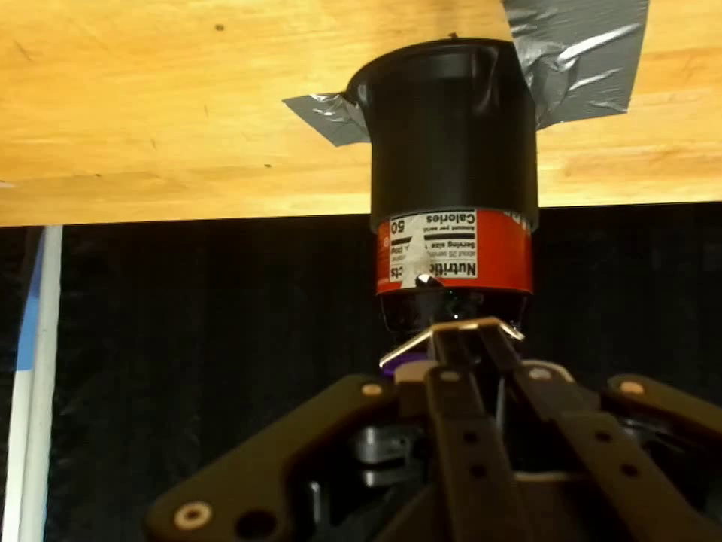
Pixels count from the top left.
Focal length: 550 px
farthest of pixel x=295, y=192 and pixel x=278, y=302: pixel x=278, y=302
farthest of pixel x=199, y=139 and pixel x=74, y=366: pixel x=74, y=366
farthest of pixel x=241, y=455 and pixel x=116, y=487: pixel x=116, y=487
